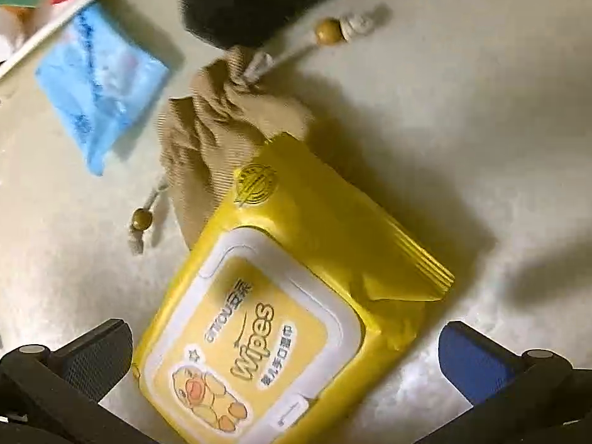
(1) Do you know how wide the yellow wipes pack is?
Solution: about 8.5 centimetres
